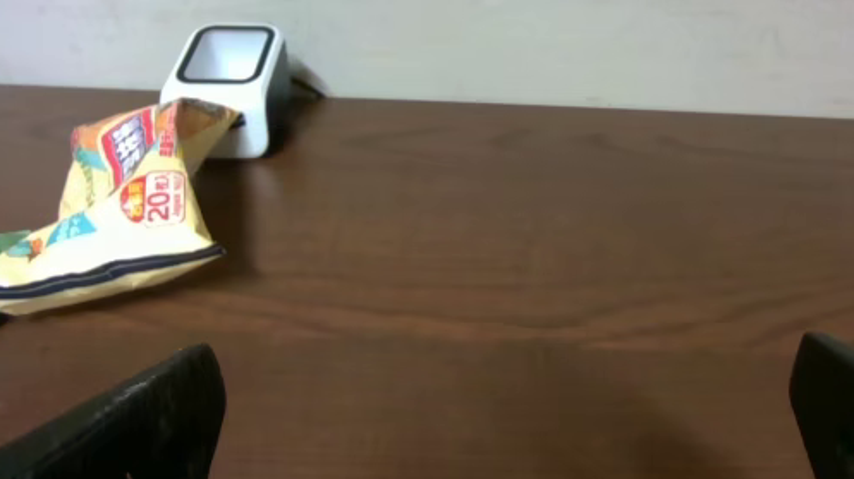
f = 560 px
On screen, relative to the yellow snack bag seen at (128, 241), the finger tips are lower.
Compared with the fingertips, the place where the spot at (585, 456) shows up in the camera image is lower.
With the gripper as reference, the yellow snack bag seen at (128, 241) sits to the left.
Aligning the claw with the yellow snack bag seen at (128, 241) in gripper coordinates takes 20.5 centimetres to the left and 8.1 centimetres down.
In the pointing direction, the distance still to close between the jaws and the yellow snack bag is 19.1 centimetres.
